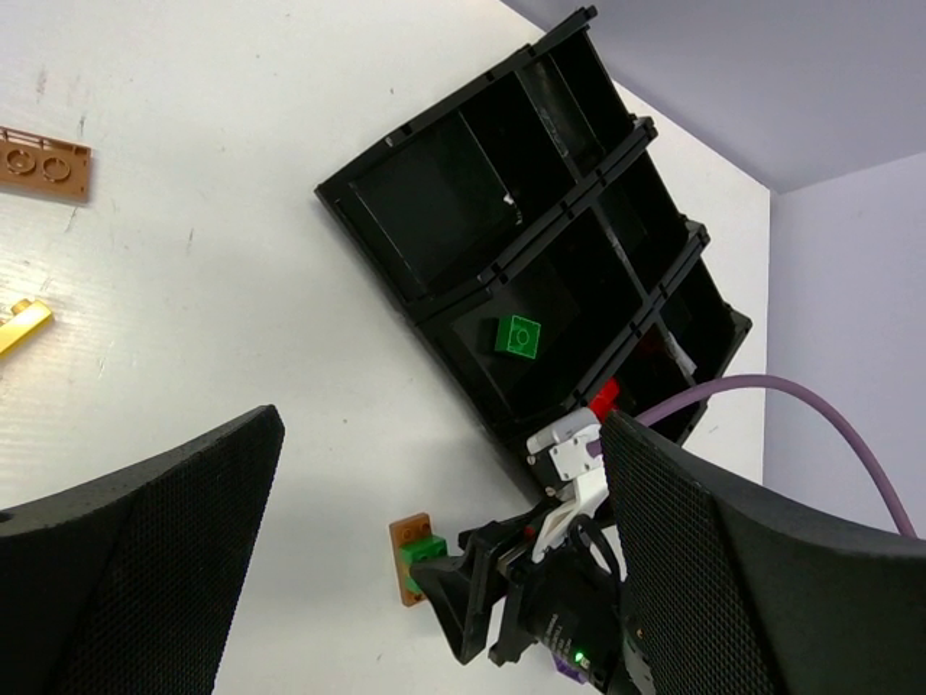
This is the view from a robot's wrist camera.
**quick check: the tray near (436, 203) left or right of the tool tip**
left

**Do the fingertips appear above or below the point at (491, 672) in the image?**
above

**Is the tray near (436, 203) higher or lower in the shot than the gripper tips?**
higher

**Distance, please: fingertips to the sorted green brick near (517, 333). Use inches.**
14 in

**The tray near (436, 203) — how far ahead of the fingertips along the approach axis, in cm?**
32 cm

